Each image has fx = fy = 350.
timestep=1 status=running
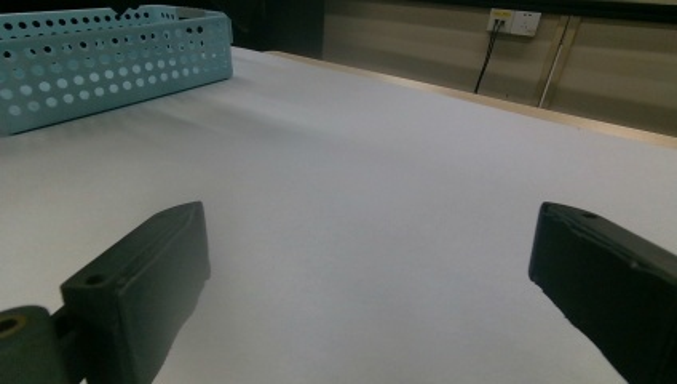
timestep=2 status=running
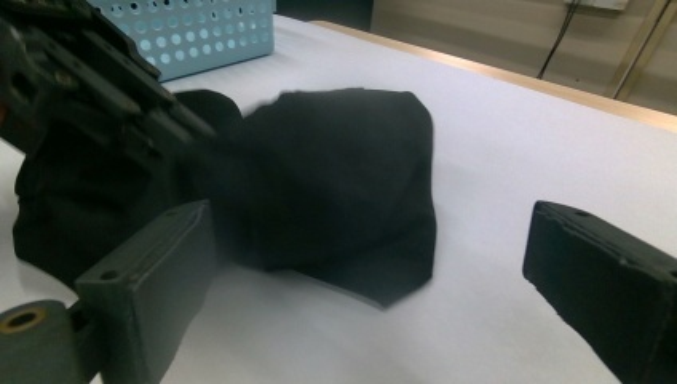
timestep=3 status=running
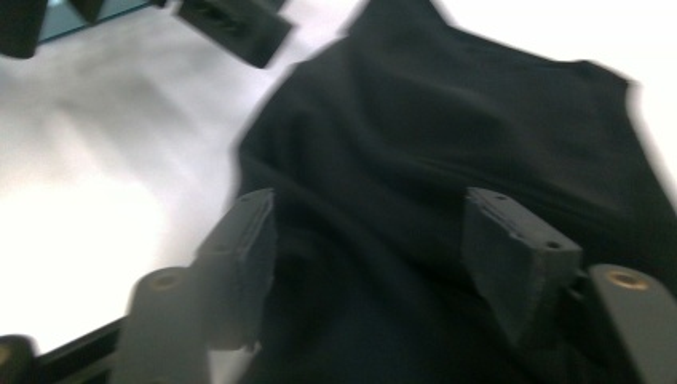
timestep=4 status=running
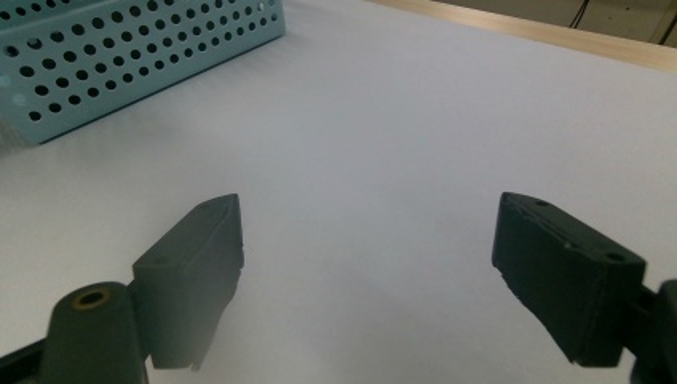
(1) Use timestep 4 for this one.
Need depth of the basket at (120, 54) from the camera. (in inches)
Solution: 11.4 in
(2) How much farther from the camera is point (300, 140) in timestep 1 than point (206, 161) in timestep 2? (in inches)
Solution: 7.5 in
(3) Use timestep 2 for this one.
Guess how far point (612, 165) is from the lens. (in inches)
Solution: 9.9 in
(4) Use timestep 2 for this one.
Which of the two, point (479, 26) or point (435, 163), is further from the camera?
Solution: point (479, 26)
